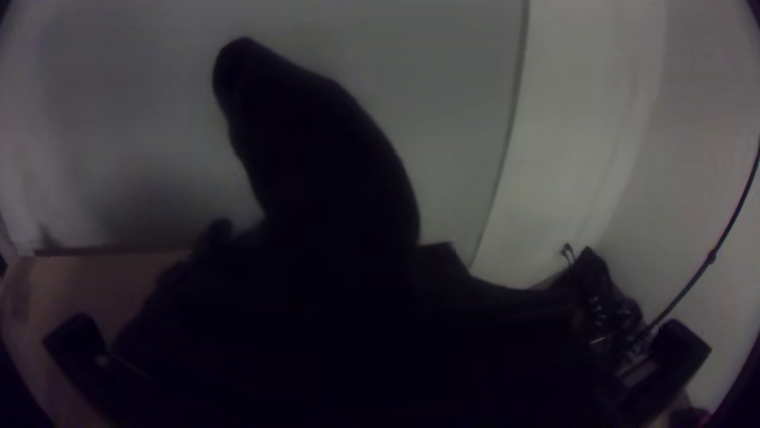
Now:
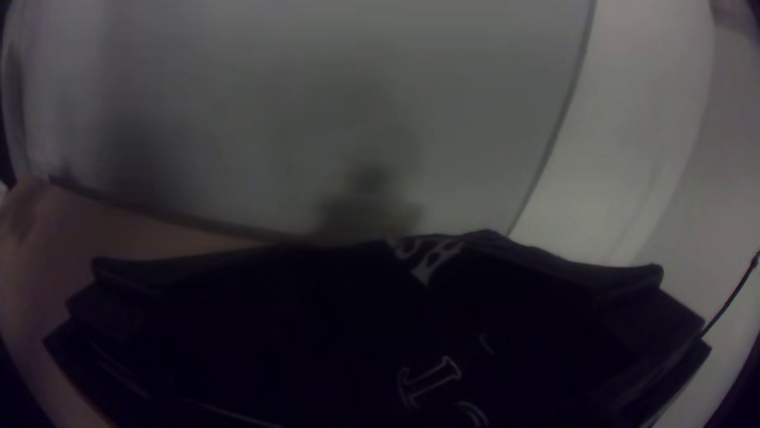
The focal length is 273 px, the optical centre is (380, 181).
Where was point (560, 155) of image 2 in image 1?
[534, 74]
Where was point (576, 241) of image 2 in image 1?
[573, 163]
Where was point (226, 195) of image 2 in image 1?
[195, 209]
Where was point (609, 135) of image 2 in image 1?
[578, 45]
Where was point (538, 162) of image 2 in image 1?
[513, 86]
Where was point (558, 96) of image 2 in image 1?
[514, 11]
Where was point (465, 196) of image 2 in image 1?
[445, 139]
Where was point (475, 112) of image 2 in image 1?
[430, 45]
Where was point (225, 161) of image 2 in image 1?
[182, 173]
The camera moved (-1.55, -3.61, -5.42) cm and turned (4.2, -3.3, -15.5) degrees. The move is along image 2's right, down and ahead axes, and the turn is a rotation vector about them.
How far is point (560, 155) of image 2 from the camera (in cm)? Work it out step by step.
Same point in image 1: (534, 74)
Lens distortion: too large to triangulate
Depth by eye ≈ 53.3 cm
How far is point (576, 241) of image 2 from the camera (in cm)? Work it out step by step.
Same point in image 1: (573, 163)
Lens distortion: too large to triangulate
Depth by eye ≈ 71.0 cm
